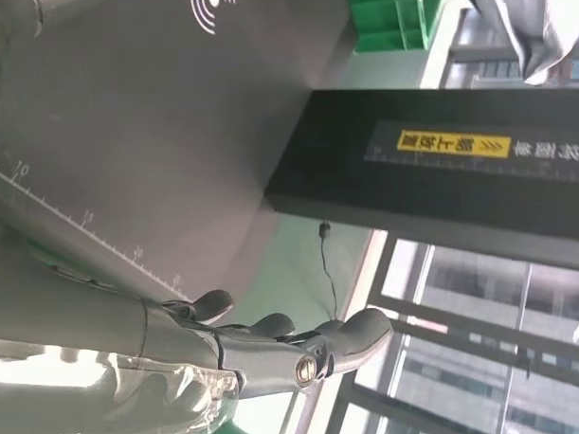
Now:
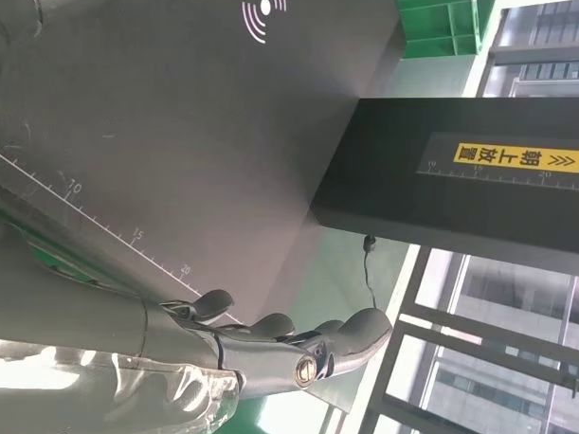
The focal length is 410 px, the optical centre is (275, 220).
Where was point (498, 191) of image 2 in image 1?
[436, 176]
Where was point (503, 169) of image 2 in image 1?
[441, 154]
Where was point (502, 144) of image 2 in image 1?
[440, 131]
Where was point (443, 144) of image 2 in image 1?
[388, 132]
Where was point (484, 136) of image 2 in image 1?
[425, 124]
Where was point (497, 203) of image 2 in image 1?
[434, 186]
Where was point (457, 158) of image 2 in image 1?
[400, 145]
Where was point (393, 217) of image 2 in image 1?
[342, 202]
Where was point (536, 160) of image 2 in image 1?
[470, 146]
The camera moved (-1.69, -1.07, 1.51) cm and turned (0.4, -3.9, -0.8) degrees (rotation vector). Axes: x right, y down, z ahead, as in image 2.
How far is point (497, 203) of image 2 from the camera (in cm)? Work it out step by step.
Same point in image 1: (434, 186)
Lens distortion: small
With the camera's turn undone = (434, 186) rotated by (-0.4, 3.9, 0.8) degrees = (467, 190)
Disparity in x = 467 - 497 = -30 px
Pixels from centre = 467 - 275 = 192 px
Depth = (focal length * move right - pixels from centre * move ahead) / disparity = (410 * (-1.69) - 192 * 1.51) / (-30) = (-692.9 - 289.92) / (-30) = -982.82 / (-30) = 32.8 cm
